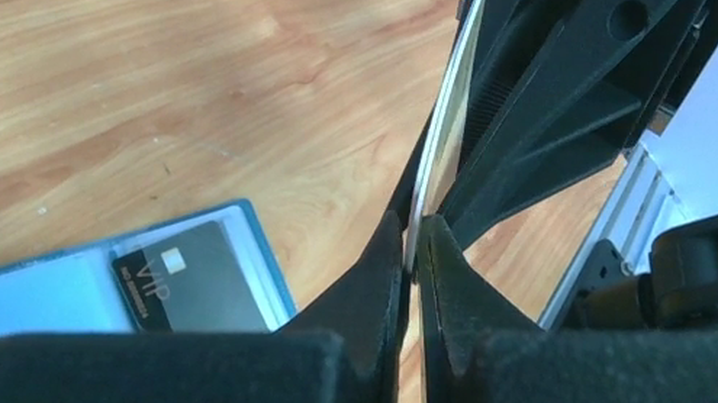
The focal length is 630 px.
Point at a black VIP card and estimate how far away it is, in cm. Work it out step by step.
Position in the image: (184, 286)
Endpoints: (133, 317), (242, 274)
Span in the image = sqrt((242 - 133)**2 + (317 - 274)**2) = 117 px
Real span ~ 5.4 cm
Depth = focal length * real span / span in the image = 630 * 5.4 / 117 = 29.1 cm
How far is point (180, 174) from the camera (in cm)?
33.8
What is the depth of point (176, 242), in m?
0.304
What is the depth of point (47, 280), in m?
0.263
